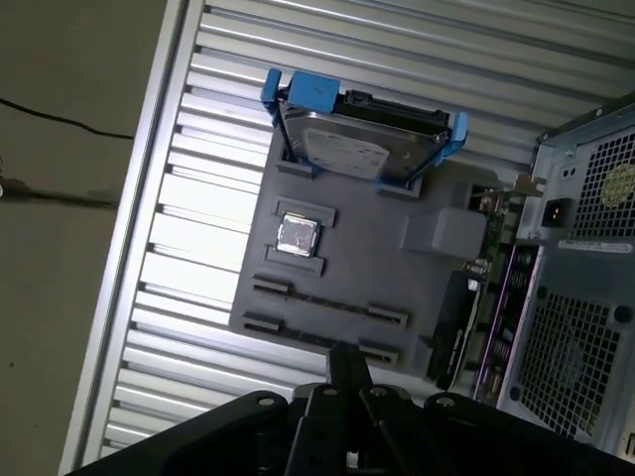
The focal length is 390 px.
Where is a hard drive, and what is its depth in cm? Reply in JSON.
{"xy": [361, 150], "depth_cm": 26.8}
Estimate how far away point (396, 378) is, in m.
0.374
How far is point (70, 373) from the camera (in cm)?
116.5
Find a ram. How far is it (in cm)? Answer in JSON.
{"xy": [330, 302], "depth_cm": 36.8}
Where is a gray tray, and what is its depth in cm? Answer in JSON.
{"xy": [348, 248], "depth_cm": 36.8}
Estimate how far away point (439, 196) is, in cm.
36.7
